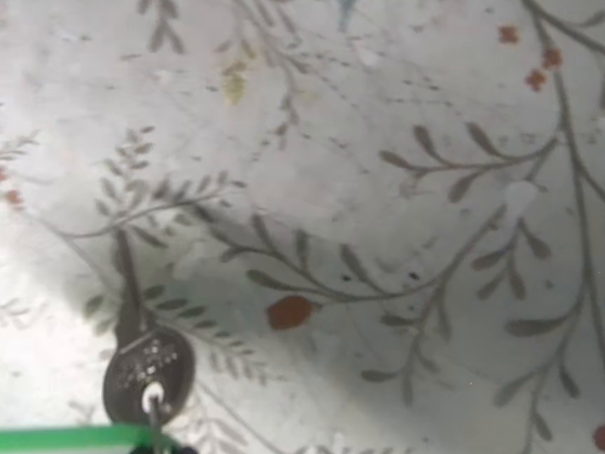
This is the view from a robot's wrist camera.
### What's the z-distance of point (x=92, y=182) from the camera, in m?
0.130

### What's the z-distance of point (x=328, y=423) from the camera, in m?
0.146

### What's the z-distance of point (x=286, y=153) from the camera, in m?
0.133

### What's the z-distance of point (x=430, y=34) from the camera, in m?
0.131

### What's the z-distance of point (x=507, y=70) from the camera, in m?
0.134

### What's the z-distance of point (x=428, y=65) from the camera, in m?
0.132

